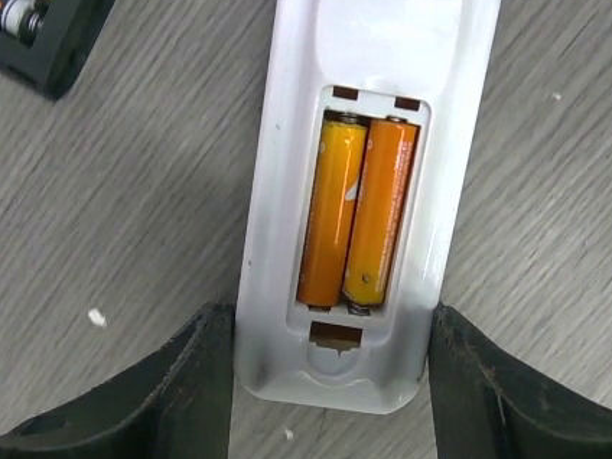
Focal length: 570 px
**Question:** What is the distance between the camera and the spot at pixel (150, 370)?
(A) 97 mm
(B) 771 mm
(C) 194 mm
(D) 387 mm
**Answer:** A

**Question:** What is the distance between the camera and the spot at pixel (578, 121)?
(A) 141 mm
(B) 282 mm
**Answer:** A

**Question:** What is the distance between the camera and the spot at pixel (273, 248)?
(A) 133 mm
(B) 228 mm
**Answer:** A

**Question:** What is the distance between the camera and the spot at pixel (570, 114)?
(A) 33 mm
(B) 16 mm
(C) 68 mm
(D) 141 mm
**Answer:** D

